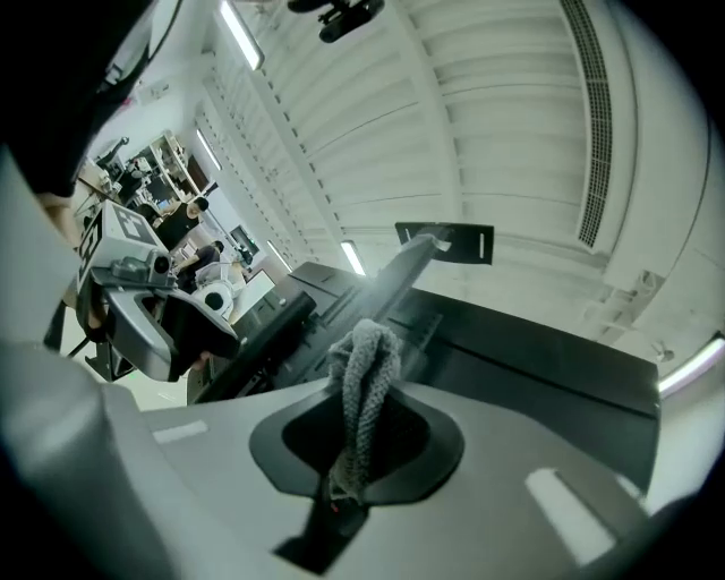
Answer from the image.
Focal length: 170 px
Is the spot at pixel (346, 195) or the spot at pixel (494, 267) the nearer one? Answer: the spot at pixel (494, 267)
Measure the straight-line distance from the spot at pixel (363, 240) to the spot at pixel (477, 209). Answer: 1.59 metres
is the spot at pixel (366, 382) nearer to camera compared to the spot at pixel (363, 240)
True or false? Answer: true
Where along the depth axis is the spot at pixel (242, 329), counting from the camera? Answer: 0.55 metres
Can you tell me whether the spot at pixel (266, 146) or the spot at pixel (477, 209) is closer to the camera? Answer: the spot at pixel (477, 209)
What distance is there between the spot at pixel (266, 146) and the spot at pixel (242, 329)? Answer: 3.14 metres
